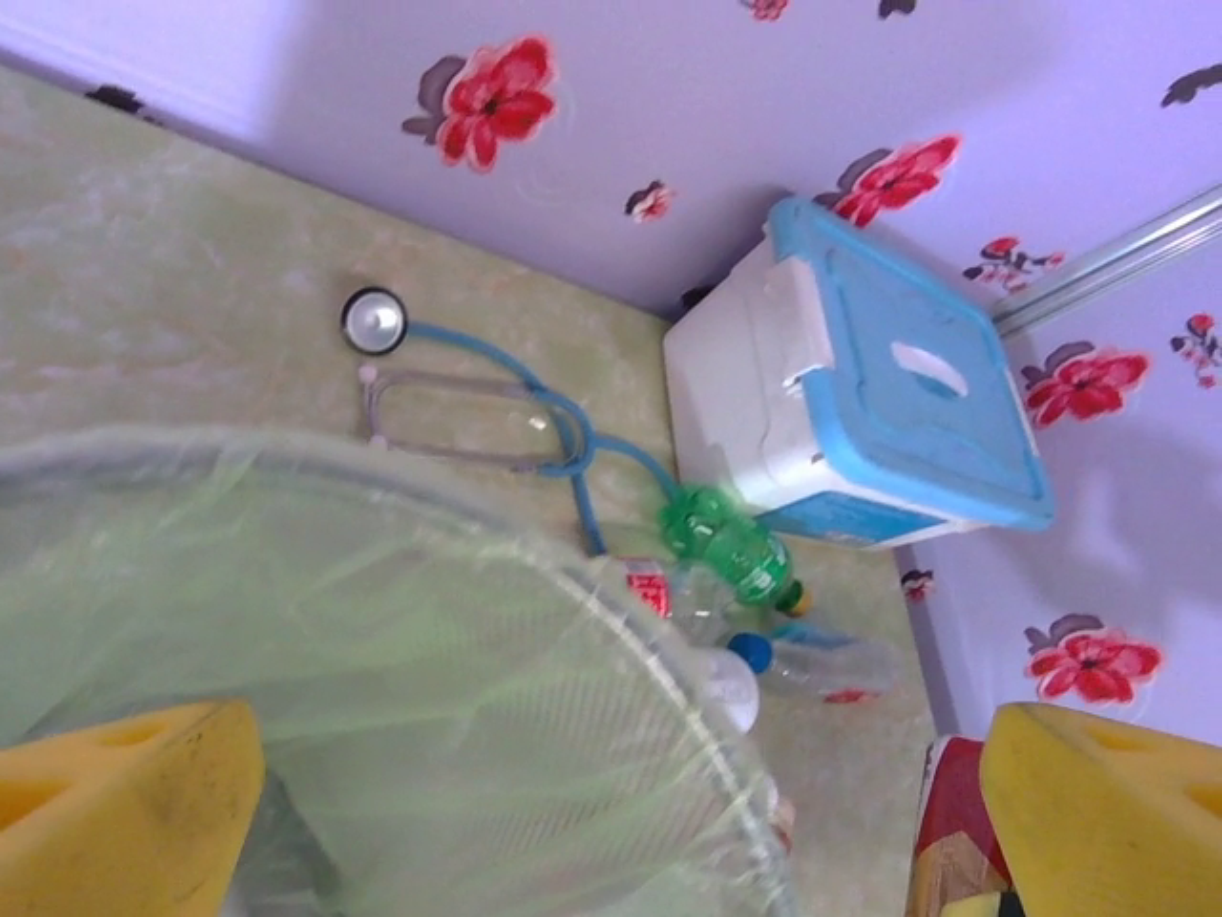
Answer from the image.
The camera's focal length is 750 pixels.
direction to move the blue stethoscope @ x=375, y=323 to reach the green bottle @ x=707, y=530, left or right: right
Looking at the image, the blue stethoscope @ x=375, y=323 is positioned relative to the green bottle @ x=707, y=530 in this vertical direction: up.
